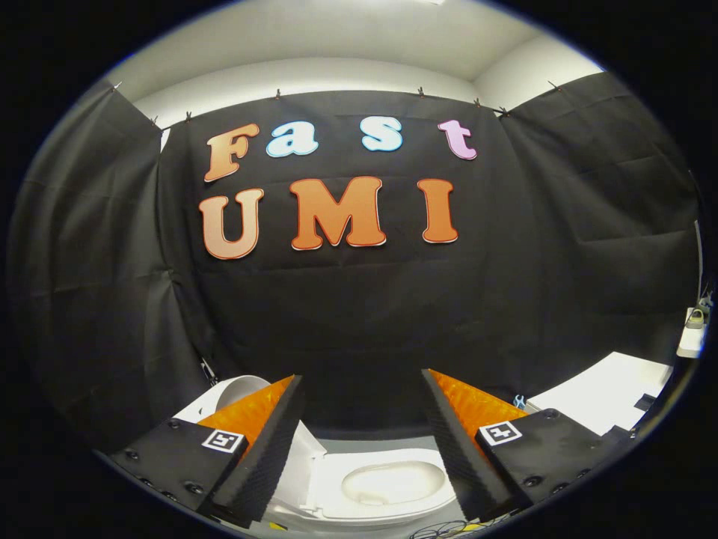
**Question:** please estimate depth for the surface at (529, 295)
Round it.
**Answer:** about 108 cm

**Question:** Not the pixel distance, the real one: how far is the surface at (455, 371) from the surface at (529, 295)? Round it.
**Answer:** about 61 cm

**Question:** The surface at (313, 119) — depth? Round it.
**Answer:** about 111 cm

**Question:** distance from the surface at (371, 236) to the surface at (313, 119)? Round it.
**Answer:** about 86 cm

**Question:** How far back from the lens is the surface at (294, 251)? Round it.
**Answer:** about 102 cm

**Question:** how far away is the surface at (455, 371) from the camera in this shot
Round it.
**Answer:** about 105 cm

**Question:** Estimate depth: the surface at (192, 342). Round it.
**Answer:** about 99 cm

